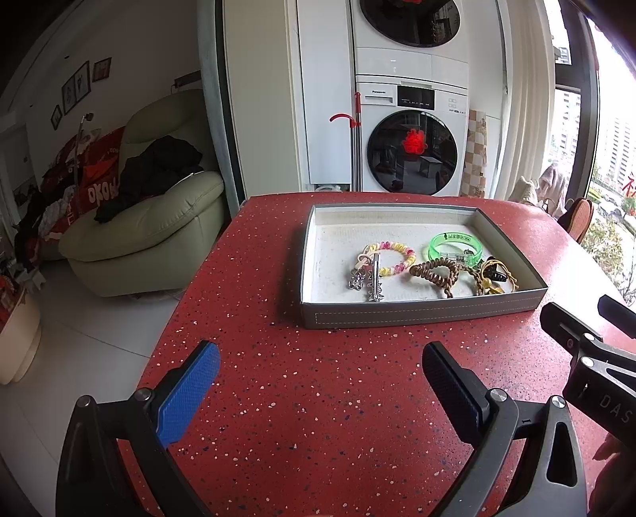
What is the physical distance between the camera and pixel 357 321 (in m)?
0.223

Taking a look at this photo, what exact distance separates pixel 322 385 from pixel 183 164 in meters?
1.217

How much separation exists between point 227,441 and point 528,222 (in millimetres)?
628

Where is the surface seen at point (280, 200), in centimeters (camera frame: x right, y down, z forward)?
(-8.6, -15.1, 49.5)

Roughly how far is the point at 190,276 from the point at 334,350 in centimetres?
89.8

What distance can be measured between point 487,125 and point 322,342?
62.96 inches

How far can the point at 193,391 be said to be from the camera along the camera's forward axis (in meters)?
0.078

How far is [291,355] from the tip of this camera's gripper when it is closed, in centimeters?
9.5

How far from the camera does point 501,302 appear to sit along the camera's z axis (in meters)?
0.206

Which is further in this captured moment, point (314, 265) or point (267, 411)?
point (314, 265)

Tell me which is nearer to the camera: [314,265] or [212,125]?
[314,265]

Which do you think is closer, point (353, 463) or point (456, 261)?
point (353, 463)

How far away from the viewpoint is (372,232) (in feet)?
1.183

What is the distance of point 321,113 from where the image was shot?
1.049 metres

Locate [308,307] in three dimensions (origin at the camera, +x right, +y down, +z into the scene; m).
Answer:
(-0.011, 0.031, 0.212)

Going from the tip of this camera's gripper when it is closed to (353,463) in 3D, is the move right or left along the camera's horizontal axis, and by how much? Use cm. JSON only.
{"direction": "right", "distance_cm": 2.3}

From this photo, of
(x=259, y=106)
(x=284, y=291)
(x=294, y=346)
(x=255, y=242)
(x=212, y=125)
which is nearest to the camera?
(x=294, y=346)

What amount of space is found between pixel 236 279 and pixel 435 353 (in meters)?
0.264

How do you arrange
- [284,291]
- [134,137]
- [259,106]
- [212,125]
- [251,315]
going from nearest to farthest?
[251,315] → [284,291] → [259,106] → [212,125] → [134,137]

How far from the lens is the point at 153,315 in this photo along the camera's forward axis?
98.3 cm

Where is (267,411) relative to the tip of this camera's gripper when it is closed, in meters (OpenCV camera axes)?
(-0.042, 0.077, 0.040)

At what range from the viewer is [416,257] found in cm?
30.6

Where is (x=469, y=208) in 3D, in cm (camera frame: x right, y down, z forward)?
(25.7, -11.0, 35.8)

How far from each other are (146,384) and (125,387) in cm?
88.4

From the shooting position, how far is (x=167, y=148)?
3.139 ft

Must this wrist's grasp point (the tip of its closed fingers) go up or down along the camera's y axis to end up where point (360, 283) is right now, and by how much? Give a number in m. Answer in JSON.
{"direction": "up", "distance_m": 0.022}

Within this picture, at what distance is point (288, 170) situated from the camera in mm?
958
